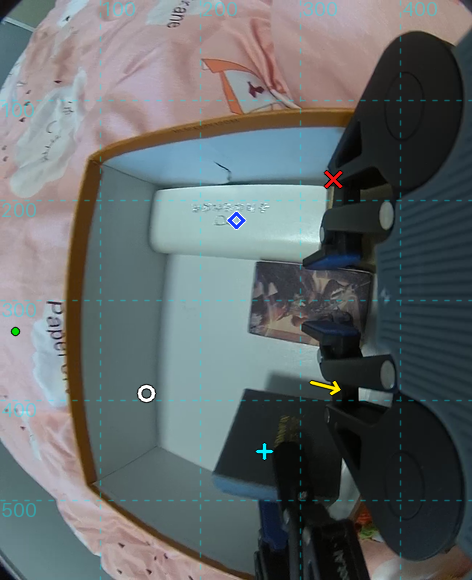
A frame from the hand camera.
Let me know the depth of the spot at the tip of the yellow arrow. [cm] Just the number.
8.8

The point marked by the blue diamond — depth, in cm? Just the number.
20.6

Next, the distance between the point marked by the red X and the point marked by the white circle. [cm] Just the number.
26.5

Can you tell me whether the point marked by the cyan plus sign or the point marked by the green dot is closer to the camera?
point marked by the cyan plus sign

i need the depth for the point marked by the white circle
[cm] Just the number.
26.1

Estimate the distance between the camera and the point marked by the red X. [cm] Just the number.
8.5

